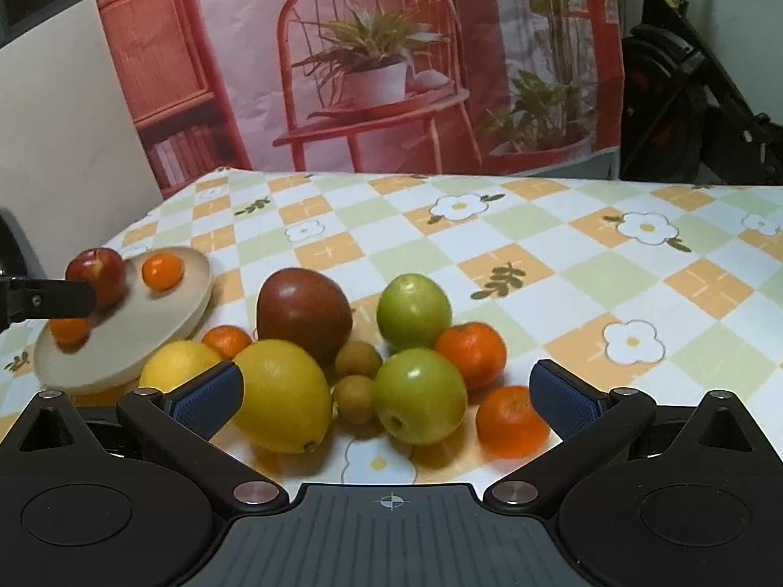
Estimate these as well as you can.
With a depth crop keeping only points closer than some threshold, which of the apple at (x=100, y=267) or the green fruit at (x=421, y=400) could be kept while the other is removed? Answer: the green fruit
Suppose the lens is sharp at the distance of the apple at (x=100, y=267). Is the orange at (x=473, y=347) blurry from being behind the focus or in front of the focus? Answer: in front of the focus
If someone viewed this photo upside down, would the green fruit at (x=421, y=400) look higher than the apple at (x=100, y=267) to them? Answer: yes
